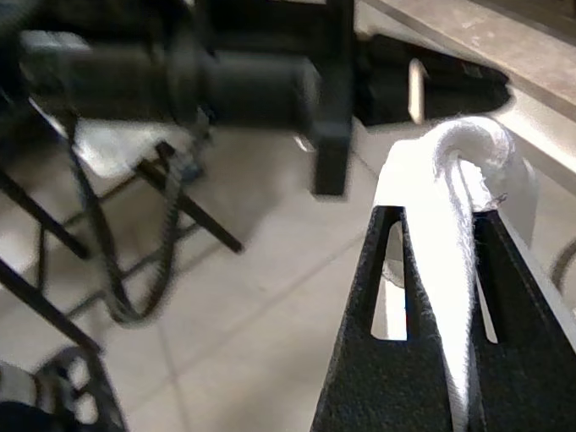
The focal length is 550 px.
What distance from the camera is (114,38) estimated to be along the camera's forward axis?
9.29 inches

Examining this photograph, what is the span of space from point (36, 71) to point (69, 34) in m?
0.020

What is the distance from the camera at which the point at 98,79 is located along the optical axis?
0.239 m

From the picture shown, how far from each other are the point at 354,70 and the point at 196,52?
0.217 feet

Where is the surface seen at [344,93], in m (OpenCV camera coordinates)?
(0.023, -0.051, 0.222)

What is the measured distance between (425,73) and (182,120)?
0.364 feet

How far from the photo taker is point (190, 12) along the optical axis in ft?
0.759

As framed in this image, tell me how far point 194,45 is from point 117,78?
0.035m

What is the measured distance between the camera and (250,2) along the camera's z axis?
0.227 meters

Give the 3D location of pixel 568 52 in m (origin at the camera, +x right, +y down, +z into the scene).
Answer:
(0.425, -0.249, 0.765)

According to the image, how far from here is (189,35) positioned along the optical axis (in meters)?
0.232

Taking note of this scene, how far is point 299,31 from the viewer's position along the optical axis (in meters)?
0.233

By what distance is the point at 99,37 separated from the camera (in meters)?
0.237

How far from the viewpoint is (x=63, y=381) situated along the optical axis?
61.5cm

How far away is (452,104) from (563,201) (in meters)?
0.790

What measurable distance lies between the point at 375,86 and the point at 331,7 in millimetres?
41

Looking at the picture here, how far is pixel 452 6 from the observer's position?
3.251 ft

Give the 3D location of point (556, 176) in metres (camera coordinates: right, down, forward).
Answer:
(0.488, -0.072, 0.935)
